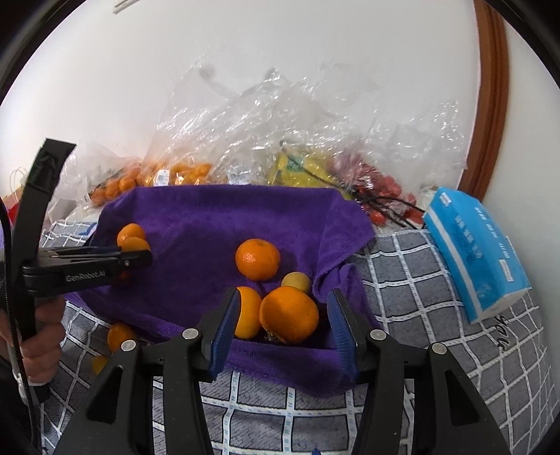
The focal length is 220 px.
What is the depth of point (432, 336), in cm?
14.0
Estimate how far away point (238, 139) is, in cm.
31.7
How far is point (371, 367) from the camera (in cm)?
6.2
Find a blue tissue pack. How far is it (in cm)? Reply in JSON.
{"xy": [446, 217], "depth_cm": 19.8}
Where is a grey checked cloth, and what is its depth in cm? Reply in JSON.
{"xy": [251, 416], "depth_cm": 11.2}
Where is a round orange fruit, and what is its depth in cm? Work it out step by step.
Location: (257, 258)
Edge pixels: (236, 252), (278, 266)
Apparent size = √((278 − 236)² + (266 − 252)²) = 44 px
True size ≈ 4.1 cm
Distance from the camera = focal length × true size / apparent size = 220 × 4.1 / 44 = 20.5 cm
